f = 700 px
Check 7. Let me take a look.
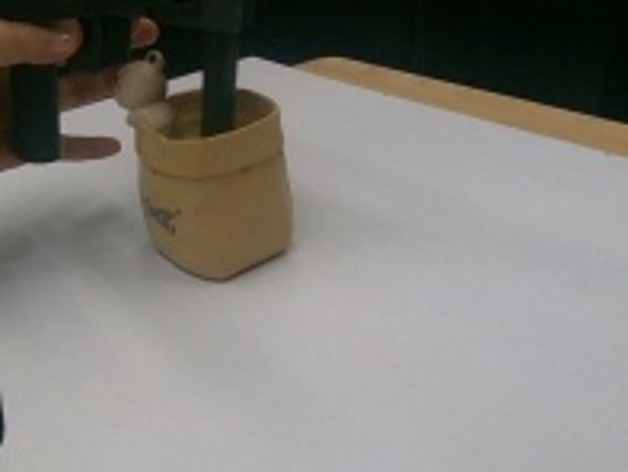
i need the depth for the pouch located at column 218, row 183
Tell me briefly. I'd estimate 0.326 m.
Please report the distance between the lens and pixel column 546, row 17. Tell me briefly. Approximately 1.550 m.
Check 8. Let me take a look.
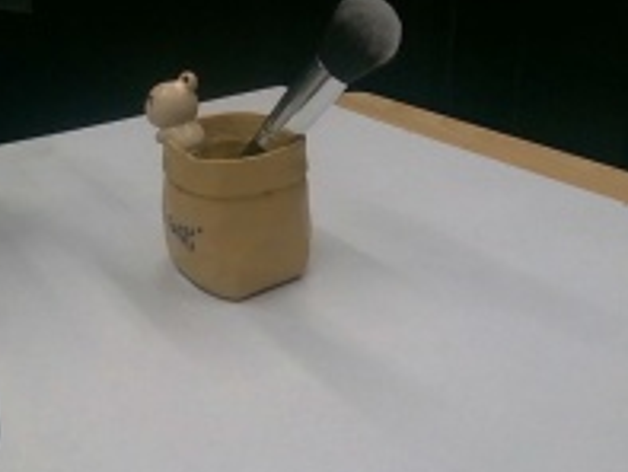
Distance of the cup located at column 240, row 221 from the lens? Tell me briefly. Roughly 0.338 m from the viewpoint.
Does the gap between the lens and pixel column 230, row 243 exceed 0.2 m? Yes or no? Yes.
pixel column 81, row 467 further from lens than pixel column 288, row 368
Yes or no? No.
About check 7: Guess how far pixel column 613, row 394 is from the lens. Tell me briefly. Maybe 0.265 m.
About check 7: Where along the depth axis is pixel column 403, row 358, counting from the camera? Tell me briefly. It's roughly 0.290 m from the lens.
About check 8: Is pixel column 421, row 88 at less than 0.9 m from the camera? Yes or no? No.
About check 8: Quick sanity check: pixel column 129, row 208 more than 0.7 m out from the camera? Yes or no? No.
